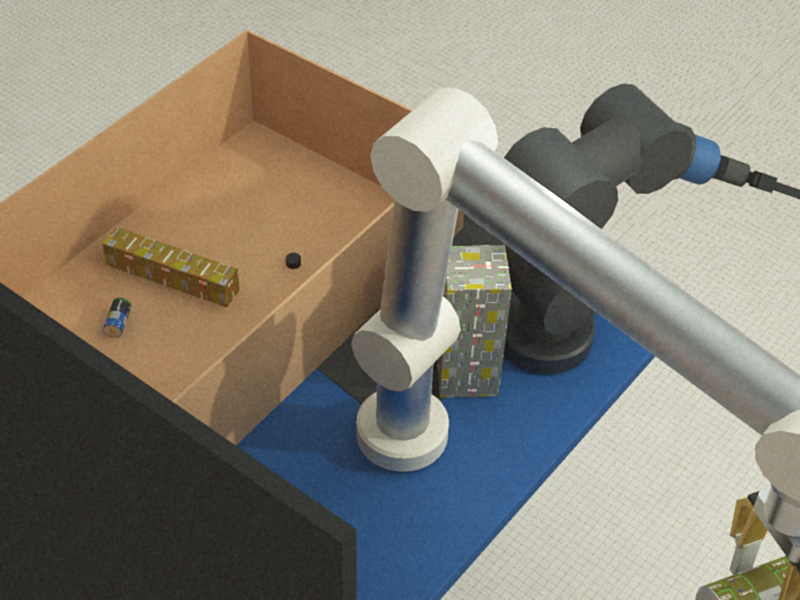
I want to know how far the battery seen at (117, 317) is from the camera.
Around 1.80 meters
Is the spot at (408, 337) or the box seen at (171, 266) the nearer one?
The spot at (408, 337)
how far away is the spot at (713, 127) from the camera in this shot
Around 3.35 meters
